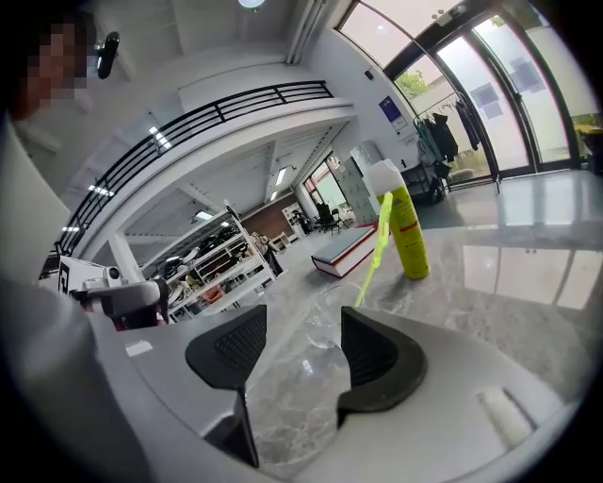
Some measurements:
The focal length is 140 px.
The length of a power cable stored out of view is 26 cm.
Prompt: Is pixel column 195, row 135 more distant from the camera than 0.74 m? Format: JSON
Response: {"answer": true}

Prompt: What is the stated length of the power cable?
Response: The stated length of the power cable is 26 cm.

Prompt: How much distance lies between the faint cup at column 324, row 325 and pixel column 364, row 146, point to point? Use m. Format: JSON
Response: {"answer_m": 3.44}

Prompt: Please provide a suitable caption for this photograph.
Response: A gripper reaches over a marbled surface holding several items in a bright, two-level indoor space.

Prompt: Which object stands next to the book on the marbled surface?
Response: A yellow-green container with a white top stands next to the book.

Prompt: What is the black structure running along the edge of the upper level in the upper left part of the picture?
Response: It is a metal railing.

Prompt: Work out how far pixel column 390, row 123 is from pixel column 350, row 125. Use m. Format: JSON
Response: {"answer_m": 1.10}

